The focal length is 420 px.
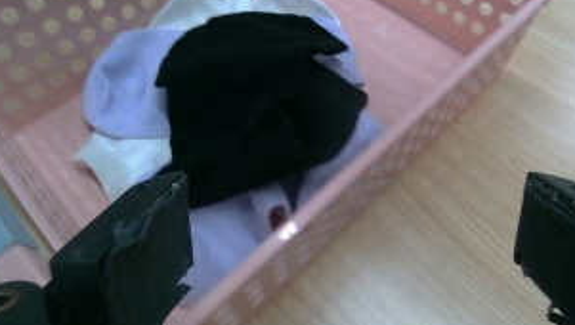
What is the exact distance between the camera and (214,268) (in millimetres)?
219

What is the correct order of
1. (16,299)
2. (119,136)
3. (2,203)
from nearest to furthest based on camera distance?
(16,299), (2,203), (119,136)

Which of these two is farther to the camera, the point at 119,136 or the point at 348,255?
the point at 119,136

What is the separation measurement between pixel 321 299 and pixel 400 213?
0.066 meters

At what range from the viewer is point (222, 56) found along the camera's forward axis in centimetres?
20.9

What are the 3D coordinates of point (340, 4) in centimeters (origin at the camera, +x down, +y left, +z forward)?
(-12.3, -4.2, 32.5)

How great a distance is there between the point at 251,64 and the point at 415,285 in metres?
0.139

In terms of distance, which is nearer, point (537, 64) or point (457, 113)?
point (457, 113)

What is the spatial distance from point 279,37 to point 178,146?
80 mm

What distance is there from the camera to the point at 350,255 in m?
0.221

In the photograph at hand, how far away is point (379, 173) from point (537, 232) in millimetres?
121

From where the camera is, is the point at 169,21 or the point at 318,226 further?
the point at 169,21

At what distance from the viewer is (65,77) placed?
27.6 centimetres

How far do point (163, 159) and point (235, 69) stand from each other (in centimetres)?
8.1

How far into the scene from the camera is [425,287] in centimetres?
20.9

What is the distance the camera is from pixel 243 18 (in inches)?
9.65

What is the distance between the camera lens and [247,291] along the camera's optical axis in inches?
6.59

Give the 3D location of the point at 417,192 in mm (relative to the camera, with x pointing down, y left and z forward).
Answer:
(17, -76, 238)

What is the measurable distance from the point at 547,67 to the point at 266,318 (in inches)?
9.97

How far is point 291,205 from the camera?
20.5 cm

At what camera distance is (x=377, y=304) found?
20.6cm

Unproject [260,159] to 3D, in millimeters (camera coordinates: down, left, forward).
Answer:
(-1, 11, 185)

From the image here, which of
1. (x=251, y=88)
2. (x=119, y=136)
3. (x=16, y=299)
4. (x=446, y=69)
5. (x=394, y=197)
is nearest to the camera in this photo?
(x=16, y=299)
